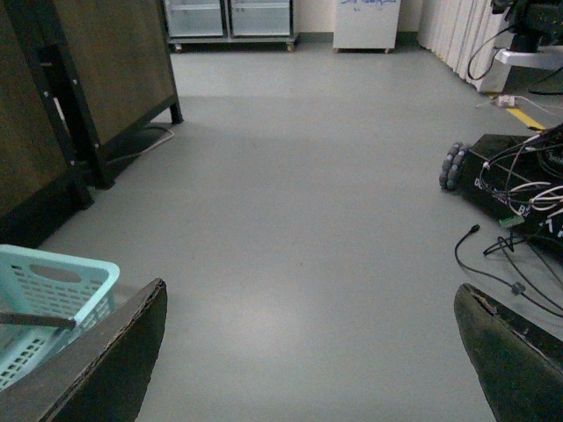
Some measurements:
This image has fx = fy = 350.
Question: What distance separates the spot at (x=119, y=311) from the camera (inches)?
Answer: Depth: 3.2 in.

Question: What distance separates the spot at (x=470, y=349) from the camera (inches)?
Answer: Depth: 3.6 in.

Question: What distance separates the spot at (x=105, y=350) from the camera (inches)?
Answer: Depth: 2.8 in.

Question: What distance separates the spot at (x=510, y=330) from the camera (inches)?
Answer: Depth: 3.1 in.

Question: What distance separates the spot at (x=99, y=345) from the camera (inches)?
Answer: Depth: 2.8 in.

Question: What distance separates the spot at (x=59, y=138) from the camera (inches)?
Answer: Depth: 39.7 in.

